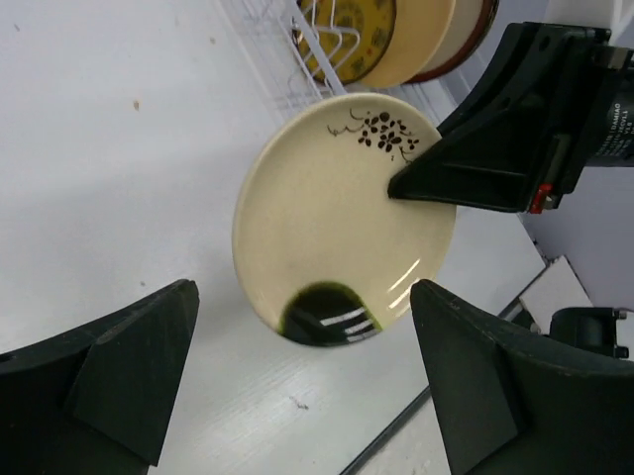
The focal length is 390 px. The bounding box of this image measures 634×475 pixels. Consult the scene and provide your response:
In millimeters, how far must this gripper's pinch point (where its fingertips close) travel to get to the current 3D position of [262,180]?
72

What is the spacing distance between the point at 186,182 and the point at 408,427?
0.345m

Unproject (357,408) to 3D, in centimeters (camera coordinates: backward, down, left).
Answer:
(-39.2, 16.8, -3.8)

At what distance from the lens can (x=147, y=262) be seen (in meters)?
0.333

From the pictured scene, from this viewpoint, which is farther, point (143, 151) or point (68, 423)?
point (143, 151)

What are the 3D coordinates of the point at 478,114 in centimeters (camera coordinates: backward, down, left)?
(-22.3, -7.4, -9.2)

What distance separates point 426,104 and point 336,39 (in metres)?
0.241

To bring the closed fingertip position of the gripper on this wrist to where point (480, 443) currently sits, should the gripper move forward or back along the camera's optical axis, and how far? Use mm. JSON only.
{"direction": "back", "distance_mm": 61}

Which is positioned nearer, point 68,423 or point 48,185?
point 68,423

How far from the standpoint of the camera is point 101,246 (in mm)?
318

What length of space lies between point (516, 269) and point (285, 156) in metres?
0.548

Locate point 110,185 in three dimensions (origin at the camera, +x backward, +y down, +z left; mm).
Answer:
(-339, -51, 184)

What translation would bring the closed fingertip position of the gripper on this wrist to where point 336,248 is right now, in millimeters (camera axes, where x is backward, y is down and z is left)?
(-95, -13, -16)

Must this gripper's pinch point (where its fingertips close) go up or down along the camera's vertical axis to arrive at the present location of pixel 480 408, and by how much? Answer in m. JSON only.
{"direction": "down", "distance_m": 0.022}

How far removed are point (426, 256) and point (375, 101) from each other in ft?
0.368

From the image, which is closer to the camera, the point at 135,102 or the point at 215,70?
the point at 135,102

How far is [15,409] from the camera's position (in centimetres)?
6.2

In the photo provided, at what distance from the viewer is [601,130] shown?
21.6 cm

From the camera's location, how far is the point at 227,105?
1.423ft

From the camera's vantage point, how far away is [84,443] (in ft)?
0.262

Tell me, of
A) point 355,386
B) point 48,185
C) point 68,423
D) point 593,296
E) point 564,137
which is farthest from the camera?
point 593,296

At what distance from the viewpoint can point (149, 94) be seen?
388mm

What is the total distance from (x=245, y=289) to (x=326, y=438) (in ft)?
0.760

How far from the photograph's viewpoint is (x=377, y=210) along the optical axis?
247 mm

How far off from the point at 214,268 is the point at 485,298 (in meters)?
0.395

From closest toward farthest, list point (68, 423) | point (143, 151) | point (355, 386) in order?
point (68, 423), point (143, 151), point (355, 386)

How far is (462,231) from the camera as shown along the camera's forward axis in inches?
22.93
